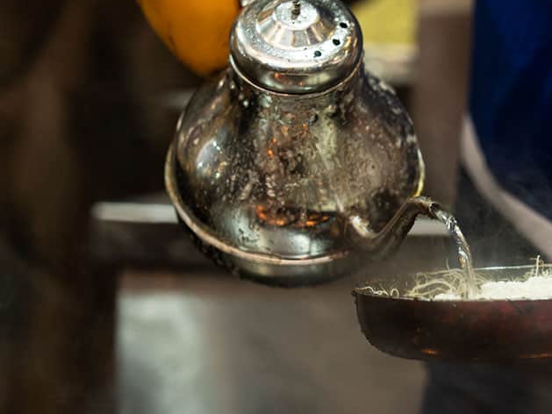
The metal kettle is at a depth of 907 mm.
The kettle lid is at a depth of 885 mm.
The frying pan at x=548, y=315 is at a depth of 801 mm.
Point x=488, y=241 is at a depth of 1139 mm.
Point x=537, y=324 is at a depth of 802 mm.
